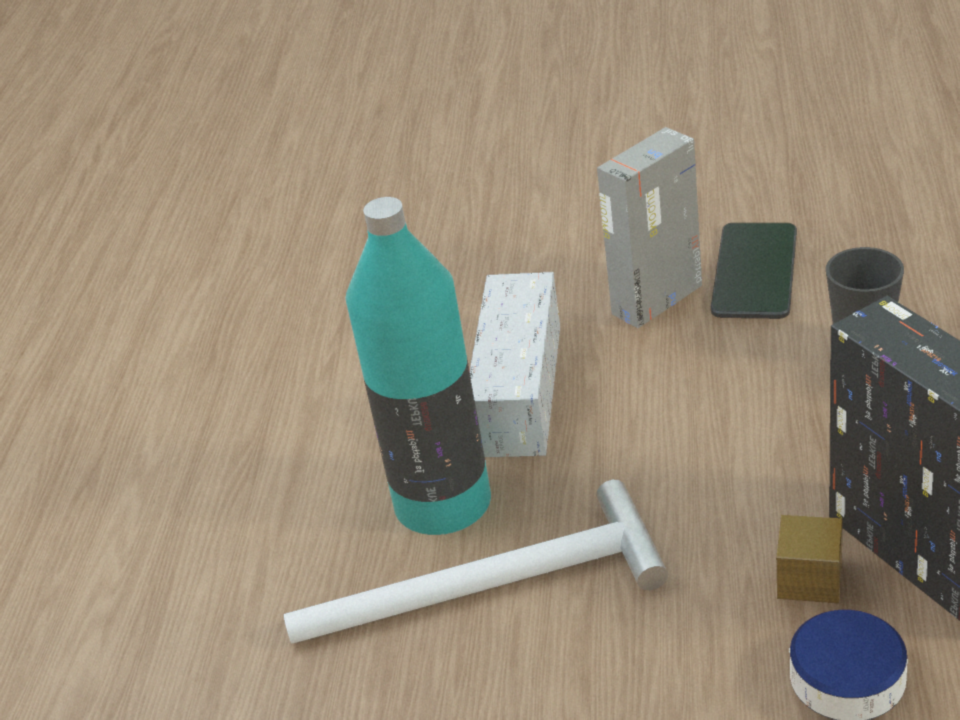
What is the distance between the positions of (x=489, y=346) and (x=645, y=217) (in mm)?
197

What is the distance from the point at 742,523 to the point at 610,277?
0.33 m

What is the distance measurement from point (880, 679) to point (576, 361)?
0.49 m

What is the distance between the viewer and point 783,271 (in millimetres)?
1567

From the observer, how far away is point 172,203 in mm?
1852

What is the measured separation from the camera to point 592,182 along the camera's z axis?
1.76 m

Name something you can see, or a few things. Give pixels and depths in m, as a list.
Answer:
- bottle [417, 377]: 1.238 m
- box [516, 363]: 1.409 m

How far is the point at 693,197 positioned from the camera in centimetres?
151.0

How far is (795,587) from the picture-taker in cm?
122.3

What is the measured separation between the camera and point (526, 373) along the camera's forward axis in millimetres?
1395

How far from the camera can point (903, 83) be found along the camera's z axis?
1.84 metres

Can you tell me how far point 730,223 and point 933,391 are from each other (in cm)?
57.6

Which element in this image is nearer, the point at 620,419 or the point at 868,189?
the point at 620,419

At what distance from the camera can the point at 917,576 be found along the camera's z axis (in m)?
1.22

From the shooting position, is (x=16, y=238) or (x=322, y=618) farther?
(x=16, y=238)

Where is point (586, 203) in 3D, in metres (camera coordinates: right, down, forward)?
(0.119, -0.175, 1.731)

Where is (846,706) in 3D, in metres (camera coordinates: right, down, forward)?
(0.266, 0.251, 1.120)

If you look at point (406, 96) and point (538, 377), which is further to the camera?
point (406, 96)
